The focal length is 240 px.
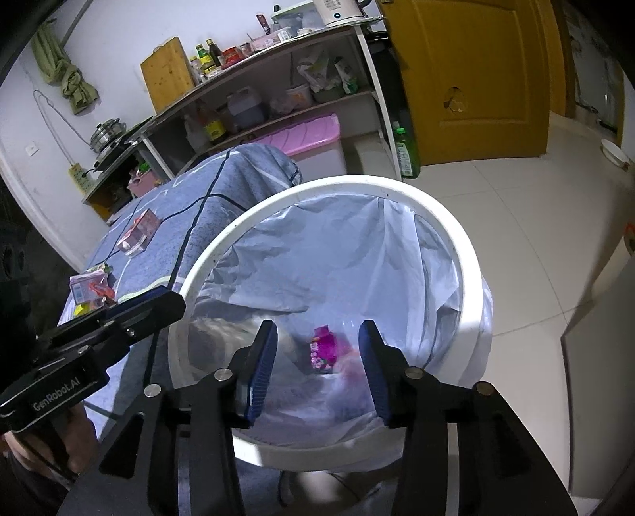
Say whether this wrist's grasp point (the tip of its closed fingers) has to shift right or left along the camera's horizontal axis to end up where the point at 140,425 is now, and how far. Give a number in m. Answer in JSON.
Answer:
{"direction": "left", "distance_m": 0.057}

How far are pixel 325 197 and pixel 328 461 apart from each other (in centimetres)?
22.0

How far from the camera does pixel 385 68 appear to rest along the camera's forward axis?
2.431 ft

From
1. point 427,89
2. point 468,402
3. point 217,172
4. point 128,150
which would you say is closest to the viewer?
point 468,402

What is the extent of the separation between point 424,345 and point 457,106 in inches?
41.96

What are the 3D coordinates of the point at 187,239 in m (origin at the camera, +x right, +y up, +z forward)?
(-0.155, 0.033, 0.266)

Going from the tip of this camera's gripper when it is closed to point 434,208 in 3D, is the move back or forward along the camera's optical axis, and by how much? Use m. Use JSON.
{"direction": "forward", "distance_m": 0.031}

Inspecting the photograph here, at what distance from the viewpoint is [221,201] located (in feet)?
1.068

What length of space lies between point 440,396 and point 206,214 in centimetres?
32.1

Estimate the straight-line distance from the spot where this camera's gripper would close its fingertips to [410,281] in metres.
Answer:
0.124

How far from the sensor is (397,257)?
220 mm

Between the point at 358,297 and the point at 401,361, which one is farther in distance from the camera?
the point at 358,297

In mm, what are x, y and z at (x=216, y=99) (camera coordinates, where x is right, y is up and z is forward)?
(-514, 874, 974)

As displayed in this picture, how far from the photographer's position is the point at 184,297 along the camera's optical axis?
0.657 ft

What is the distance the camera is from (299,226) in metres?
0.259

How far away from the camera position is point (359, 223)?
0.236m

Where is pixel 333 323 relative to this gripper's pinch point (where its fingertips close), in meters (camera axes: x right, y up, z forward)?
(0.022, -0.034, 0.171)

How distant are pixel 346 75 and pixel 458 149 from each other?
610 millimetres

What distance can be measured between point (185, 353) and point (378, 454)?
0.159 m

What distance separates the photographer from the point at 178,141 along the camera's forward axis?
3.406 feet

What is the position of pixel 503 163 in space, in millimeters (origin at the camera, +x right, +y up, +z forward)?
(929, 513, 860)

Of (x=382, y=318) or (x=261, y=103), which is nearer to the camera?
(x=382, y=318)

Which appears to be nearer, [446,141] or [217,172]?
[217,172]

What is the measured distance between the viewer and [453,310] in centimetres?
13.0

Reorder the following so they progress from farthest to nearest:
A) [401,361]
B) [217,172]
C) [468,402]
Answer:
1. [217,172]
2. [401,361]
3. [468,402]

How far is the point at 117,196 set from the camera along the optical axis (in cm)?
110.7

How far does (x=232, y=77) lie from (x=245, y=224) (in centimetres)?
91.9
